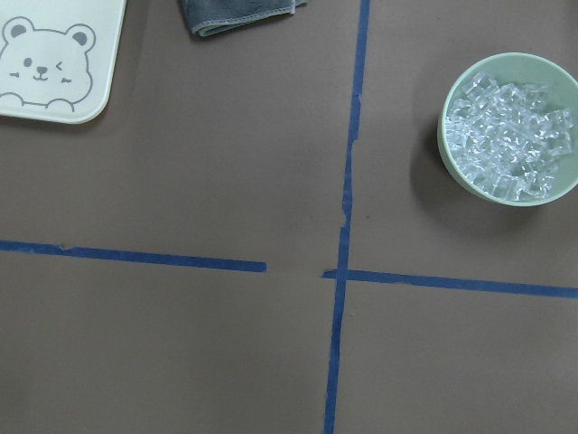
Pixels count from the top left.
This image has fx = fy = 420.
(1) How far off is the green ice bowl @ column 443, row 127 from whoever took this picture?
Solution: 14.1 in.
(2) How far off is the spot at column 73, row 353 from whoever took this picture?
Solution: 15.2 in.
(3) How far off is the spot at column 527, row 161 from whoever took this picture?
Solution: 14.7 in.
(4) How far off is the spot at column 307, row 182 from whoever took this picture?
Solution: 16.0 in.
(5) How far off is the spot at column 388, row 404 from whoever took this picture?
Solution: 15.3 in.
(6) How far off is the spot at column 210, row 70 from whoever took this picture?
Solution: 16.4 in.
